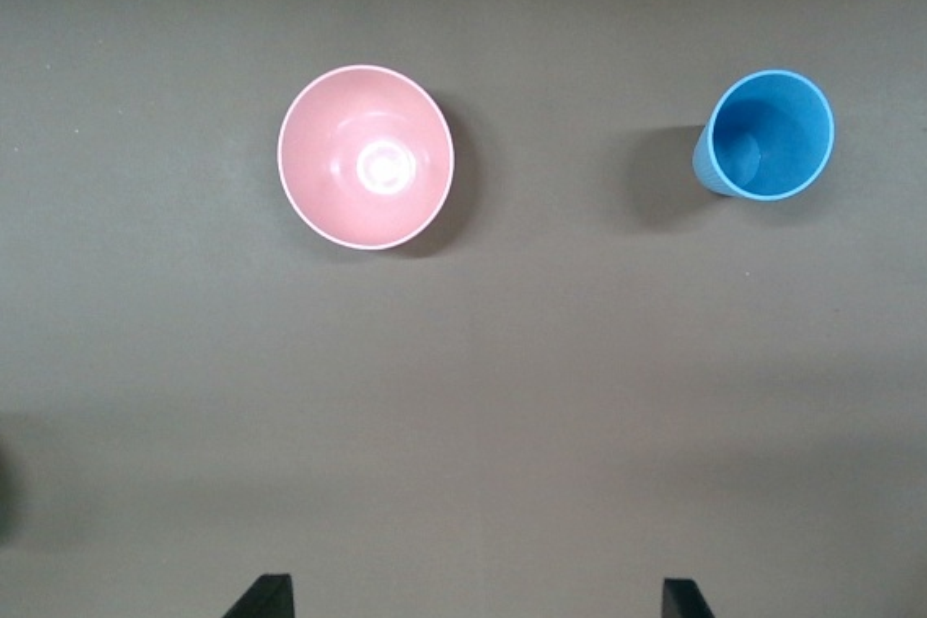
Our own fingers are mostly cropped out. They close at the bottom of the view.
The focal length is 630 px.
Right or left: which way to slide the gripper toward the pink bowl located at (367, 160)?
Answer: Left.
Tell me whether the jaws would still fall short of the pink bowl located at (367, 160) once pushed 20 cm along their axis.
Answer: Yes.
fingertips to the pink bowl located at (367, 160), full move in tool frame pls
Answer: Left by 11.7 cm, up by 18.5 cm, forward by 38.4 cm.
